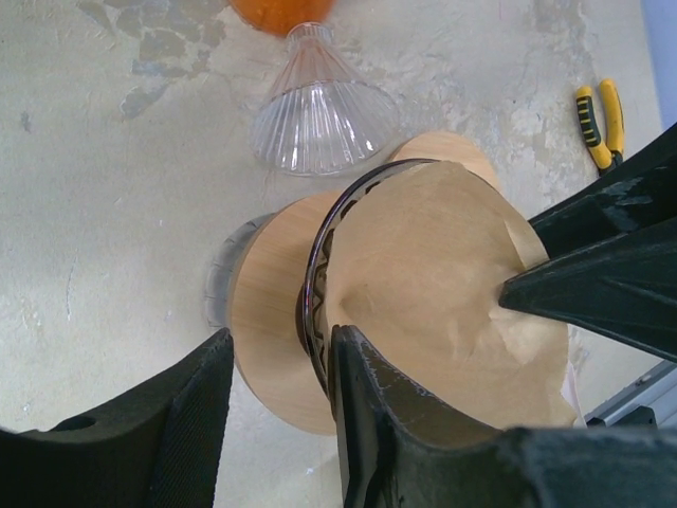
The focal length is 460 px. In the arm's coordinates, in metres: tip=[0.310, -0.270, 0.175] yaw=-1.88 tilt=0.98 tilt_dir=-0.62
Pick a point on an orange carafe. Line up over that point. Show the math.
Orange carafe: pixel (277, 21)
Where the gripper would land: (195, 310)
Gap right in the picture: about 0.044 m
Gap up in the picture: about 0.194 m
Picture right, in the arm's axes = (cos(yaw), sin(yaw)) = (cos(-1.88), sin(-1.88)) = (-0.304, -0.953)
Picture up, in the arm's axes = (-sin(yaw), cos(yaw)) = (0.953, -0.304)
Move = gap right * picture right + gap up * picture up = 0.044 * (-0.304, -0.953) + 0.194 * (0.953, -0.304) = (0.172, -0.101) m
Goal = tip + move = (0.310, -0.270) + (0.172, -0.101) = (0.482, -0.371) m
Length of the move = sqrt(0.172^2 + (-0.101)^2) = 0.199 m
Already lined up (within 0.02 m)? 0.199 >= 0.02, so no
